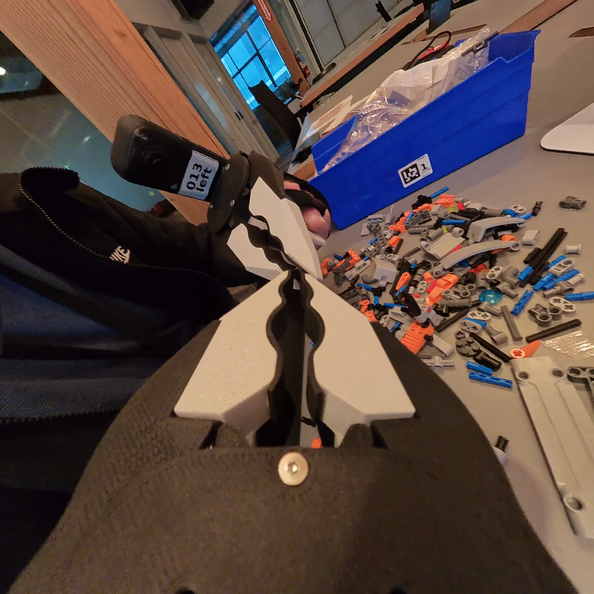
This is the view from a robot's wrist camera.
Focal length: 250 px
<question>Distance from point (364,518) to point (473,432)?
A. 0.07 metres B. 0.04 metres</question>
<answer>B. 0.04 metres</answer>
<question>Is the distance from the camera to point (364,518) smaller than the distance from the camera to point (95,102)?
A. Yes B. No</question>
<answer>A. Yes</answer>
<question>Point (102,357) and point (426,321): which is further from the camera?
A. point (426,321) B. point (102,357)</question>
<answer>B. point (102,357)</answer>
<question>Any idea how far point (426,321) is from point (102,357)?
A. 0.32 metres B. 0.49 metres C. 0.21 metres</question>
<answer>A. 0.32 metres</answer>
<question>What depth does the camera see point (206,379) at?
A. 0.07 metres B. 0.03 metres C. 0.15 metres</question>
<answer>A. 0.07 metres</answer>
